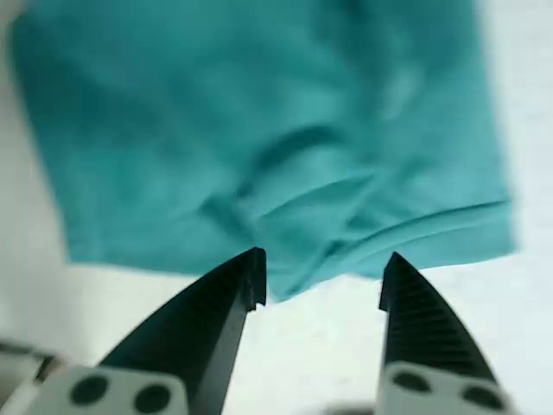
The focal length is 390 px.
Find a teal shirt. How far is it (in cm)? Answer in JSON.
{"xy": [260, 113], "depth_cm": 15.4}
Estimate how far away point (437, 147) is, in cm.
16.0
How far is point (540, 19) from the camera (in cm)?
14.0
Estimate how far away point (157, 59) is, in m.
0.151
